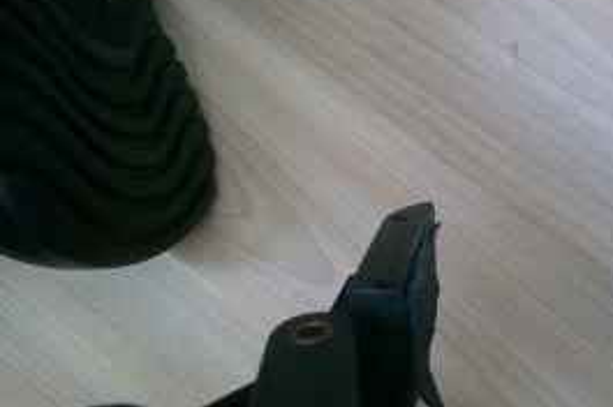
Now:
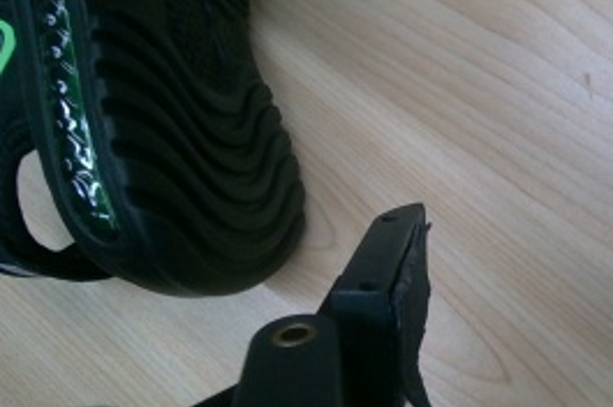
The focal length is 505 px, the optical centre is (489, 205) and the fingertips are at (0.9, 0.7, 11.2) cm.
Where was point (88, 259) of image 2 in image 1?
out of view
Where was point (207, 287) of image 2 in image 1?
[95, 258]
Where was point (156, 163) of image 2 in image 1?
[24, 125]
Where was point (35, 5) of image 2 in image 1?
out of view
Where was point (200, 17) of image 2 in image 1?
out of view
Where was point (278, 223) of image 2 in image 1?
[181, 189]
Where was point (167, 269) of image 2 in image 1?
[42, 241]
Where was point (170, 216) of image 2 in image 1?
[42, 183]
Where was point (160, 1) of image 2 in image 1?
out of view
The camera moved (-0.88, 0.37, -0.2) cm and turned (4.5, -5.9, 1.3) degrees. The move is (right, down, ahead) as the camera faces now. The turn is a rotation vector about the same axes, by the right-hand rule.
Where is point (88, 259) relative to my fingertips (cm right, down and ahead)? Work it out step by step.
In image 1: out of view, so can't triangulate
Depth by eye ≈ 15.9 cm
Right of the camera ≈ -12.8 cm
Down from the camera ≈ 1.7 cm
Offset = (right, down, depth) - fingertips = (-12.8, 1.7, 15.9) - (0.9, 0.7, 11.2) = (-13.7, 1.0, 4.7) cm
Would closing now pinch that exact spot? no
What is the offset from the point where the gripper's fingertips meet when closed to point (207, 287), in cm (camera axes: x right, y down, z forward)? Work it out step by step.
In image 1: (95, 258)
Lens distortion: small
Without the rotation = (95, 258) rotated by (-4.5, 5.9, -1.3) degrees = (170, 301)
Shift in x = 170 - 207 = -37 px
Pixels from centre = 170 - 489 = -319 px
Depth = (focal length · move right - pixels from centre · move ahead) / shift = (505 · (-0.88) - (-319) · (-0.2)) / (-37) = (-444.4 - 63.8) / (-37) = -508.2 / (-37) = 13.7 cm
Right of the camera = (x - centre x) · depth / focal length = (207 - 489) · 13.7 / 505 = -7.7 cm
Down from the camera = (y - centre y) · depth / focal length = (287 - 205) · 13.7 / 505 = 2.2 cm
Offset = (right, down, depth) - fingertips = (-7.7, 2.2, 13.7) - (0.9, 0.7, 11.2) = (-8.6, 1.5, 2.5) cm
Would closing now pinch that exact spot? no
